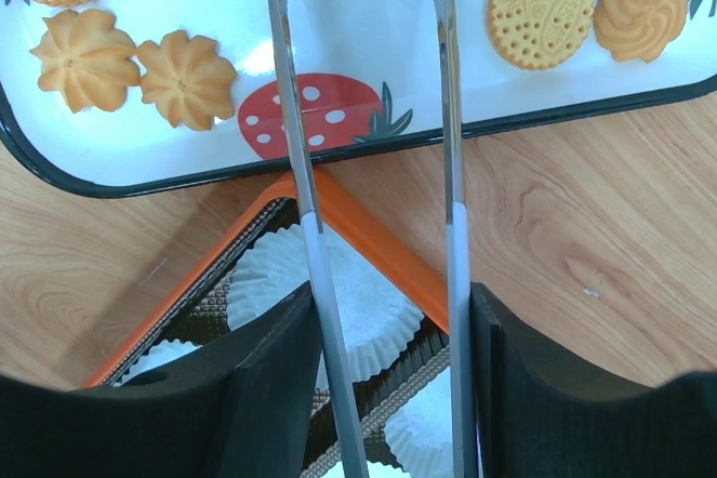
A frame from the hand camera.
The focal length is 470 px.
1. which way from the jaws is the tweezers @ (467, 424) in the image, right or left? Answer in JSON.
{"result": "right"}
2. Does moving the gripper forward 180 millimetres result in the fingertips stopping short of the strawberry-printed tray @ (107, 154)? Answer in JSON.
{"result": false}
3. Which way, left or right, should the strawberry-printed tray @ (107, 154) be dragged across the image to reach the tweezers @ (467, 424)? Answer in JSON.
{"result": "right"}
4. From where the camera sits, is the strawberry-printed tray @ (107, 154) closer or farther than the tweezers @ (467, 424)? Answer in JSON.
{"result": "farther"}
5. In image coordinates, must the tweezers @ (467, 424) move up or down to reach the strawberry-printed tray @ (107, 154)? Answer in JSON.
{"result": "up"}
